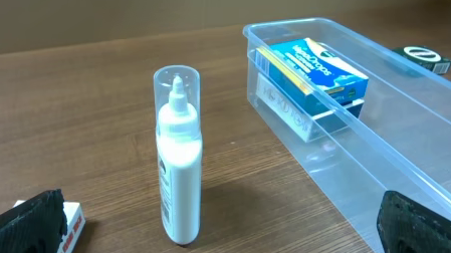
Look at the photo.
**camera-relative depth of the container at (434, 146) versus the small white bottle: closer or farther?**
farther

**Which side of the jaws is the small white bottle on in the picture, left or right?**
left

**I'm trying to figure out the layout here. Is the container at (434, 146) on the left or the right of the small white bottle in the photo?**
right

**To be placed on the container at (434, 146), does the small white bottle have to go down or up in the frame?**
down

